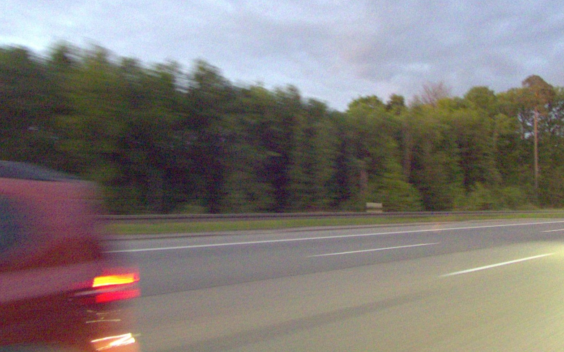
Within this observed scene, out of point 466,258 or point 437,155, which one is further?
point 437,155

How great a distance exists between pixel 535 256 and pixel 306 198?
124 ft

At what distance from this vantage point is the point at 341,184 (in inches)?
2643

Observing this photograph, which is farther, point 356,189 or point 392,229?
point 356,189

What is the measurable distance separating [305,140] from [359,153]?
33.6 ft

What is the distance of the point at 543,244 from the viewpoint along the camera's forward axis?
52.2 ft

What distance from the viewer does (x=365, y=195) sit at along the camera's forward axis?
5518 cm

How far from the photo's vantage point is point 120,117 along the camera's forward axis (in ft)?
113

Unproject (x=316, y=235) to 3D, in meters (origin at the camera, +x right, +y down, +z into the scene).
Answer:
(1.42, 2.39, 18.47)

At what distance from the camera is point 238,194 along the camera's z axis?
42814mm

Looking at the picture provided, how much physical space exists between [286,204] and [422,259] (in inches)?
1646

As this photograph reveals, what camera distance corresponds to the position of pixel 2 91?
32.2 metres

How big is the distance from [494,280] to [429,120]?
211 ft

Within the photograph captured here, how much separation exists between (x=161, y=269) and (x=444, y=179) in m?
59.0

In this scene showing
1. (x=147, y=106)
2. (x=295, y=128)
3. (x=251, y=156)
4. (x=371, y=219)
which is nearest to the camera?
(x=371, y=219)

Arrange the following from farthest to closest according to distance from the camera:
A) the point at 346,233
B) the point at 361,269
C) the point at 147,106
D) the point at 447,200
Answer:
1. the point at 447,200
2. the point at 147,106
3. the point at 346,233
4. the point at 361,269

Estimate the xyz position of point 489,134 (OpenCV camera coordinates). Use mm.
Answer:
(34729, -6582, 76282)

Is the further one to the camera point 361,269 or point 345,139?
point 345,139

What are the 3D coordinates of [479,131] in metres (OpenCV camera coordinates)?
(32.65, -7.09, 75.57)

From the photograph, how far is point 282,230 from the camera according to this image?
2049 centimetres

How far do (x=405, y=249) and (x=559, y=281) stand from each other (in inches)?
212

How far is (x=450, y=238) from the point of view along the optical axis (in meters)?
17.9

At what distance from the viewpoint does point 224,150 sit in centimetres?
4662
